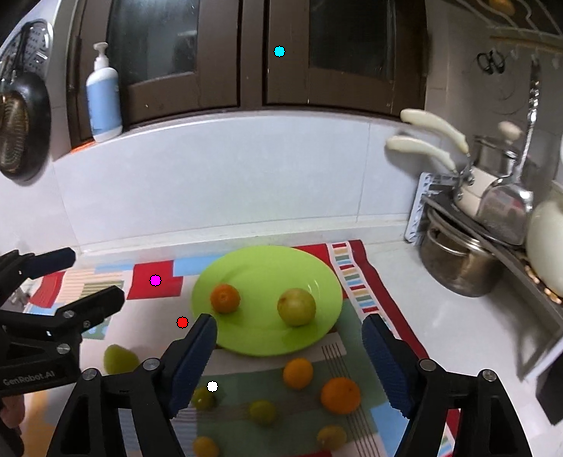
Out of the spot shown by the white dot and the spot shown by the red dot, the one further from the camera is the spot shown by the red dot.
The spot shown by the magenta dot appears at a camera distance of 366mm.
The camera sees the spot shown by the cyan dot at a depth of 334mm.
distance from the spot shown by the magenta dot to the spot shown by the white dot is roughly 223mm
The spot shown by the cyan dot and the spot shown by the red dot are 470mm apart.
